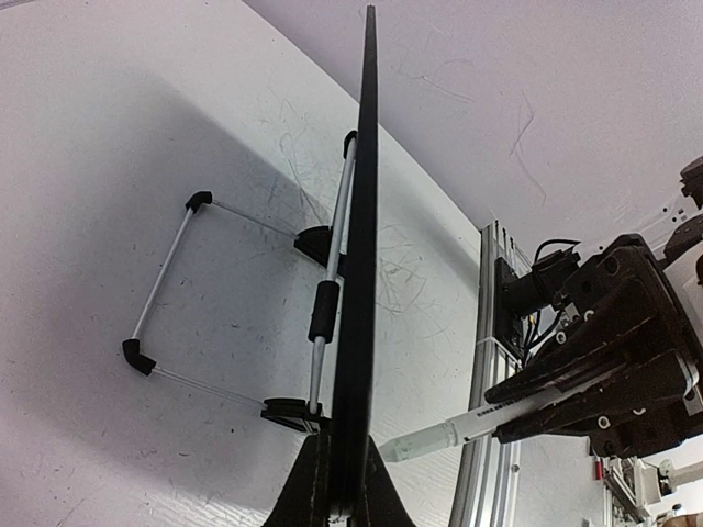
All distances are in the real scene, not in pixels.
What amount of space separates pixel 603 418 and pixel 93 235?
31.6cm

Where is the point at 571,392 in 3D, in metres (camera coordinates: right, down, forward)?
(0.084, 0.050, 0.113)

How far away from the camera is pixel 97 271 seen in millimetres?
213

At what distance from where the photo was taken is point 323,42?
59.3cm

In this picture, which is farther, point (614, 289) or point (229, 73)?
point (229, 73)

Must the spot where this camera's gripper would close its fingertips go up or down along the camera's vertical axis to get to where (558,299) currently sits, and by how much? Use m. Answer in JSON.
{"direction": "up", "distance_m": 0.028}

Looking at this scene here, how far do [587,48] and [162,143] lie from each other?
0.64 m

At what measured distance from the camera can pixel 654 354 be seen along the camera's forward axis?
115 millimetres

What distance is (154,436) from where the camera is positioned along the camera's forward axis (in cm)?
18.9

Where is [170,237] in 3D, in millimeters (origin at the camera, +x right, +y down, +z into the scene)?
(-130, -14, 264)

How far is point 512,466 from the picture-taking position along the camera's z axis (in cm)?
37.8

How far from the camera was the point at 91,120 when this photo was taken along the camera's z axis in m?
0.26

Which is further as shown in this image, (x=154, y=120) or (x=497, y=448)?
(x=497, y=448)

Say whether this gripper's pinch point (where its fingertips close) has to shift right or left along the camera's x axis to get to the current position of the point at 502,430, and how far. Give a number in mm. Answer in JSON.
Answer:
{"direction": "right", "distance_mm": 55}

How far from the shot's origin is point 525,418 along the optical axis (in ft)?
0.36

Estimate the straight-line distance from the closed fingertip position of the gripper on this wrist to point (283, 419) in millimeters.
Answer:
169

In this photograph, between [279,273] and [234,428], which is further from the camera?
[279,273]

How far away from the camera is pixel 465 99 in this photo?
58.6 cm

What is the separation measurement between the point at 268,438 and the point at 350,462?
195 mm

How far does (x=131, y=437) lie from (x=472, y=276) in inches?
20.55

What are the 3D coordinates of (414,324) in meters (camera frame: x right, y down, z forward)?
(0.082, 0.076, 0.412)

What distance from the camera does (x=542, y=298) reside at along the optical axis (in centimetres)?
52.1

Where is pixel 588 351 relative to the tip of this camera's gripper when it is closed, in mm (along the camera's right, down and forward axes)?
(92, -16, 22)

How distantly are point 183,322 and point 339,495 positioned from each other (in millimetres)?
206

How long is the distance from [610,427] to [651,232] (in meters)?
0.50

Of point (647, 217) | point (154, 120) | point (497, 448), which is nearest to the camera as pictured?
point (154, 120)

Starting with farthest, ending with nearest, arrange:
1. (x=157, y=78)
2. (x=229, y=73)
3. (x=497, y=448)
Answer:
(x=229, y=73)
(x=497, y=448)
(x=157, y=78)
